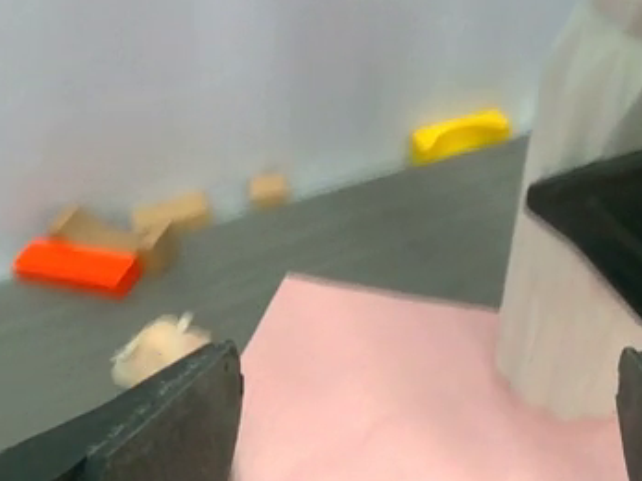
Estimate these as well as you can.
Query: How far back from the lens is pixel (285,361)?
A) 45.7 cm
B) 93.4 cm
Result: A)
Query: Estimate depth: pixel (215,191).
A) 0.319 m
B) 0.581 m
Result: B)
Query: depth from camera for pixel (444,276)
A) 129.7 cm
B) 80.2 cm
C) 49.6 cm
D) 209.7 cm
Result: C)
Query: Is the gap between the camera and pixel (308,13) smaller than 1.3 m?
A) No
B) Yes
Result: B)
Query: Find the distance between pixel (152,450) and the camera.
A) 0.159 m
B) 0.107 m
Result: B)
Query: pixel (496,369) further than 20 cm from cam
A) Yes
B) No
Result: A)
